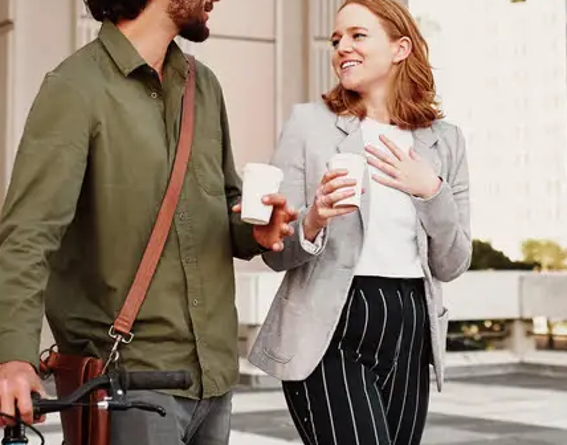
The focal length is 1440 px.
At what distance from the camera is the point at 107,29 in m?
3.01

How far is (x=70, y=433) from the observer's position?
9.29 ft

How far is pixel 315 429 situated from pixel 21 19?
36.8 ft

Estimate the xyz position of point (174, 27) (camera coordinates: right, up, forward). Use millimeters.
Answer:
(-231, 413, 3031)

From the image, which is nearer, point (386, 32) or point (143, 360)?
point (143, 360)

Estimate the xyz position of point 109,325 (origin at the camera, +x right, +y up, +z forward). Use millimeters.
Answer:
(-345, -202, 2874)

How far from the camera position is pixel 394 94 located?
3.66 m

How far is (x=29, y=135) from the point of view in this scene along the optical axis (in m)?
2.85

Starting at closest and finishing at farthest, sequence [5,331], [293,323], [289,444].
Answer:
[5,331]
[293,323]
[289,444]

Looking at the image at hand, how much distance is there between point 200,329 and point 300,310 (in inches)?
19.3

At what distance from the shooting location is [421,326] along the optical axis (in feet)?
11.5

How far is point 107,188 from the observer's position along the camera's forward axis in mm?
2891

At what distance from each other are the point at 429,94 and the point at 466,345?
12118mm

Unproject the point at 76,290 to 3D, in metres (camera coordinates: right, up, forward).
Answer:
(-0.42, -0.14, 2.95)

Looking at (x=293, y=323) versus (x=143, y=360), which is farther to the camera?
(x=293, y=323)

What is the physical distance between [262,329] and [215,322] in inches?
20.1

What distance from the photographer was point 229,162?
323 centimetres

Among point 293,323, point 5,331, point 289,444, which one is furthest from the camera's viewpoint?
point 289,444

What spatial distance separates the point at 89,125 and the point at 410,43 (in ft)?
3.50

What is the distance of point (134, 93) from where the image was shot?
2.98 metres

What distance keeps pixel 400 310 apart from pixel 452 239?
0.22m

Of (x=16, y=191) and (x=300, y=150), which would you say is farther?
(x=300, y=150)

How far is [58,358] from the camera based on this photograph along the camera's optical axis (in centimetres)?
289
